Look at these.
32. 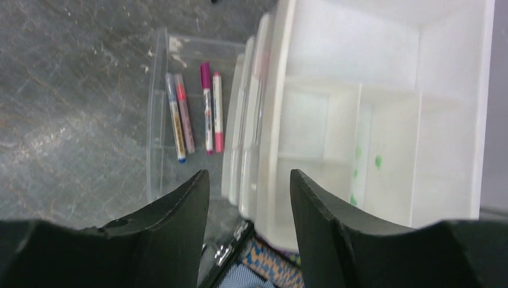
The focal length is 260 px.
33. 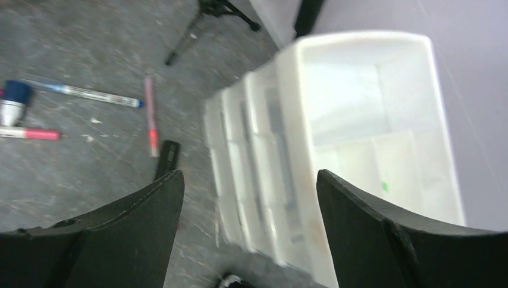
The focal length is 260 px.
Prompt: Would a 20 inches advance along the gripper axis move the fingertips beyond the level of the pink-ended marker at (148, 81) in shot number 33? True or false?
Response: True.

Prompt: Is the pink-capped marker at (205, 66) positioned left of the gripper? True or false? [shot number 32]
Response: True.

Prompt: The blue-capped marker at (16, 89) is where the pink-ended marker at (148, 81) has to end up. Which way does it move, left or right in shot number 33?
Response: Left.

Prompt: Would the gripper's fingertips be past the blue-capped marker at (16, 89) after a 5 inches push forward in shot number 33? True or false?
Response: False.

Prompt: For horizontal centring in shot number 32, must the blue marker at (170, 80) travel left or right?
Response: Right.

